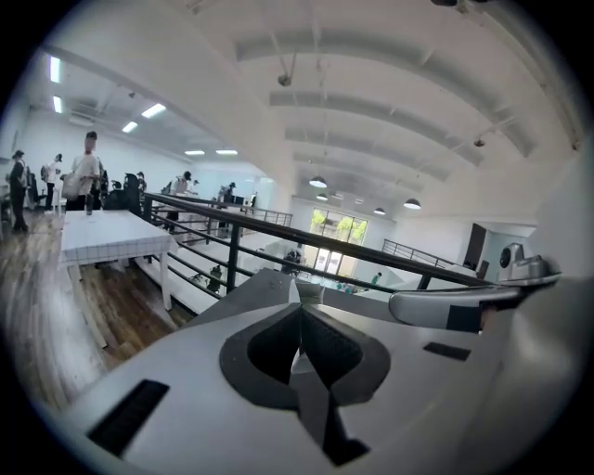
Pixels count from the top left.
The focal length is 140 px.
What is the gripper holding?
Nothing that can be seen.

pixel (414,182) or the black railing at (233,244) nearer to camera
The black railing at (233,244)

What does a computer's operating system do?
It manages the computer's hardware and lets other programs run on it.

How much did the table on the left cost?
The photo can't show what the table cost.

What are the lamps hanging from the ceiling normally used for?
They are normally used to light up the room.

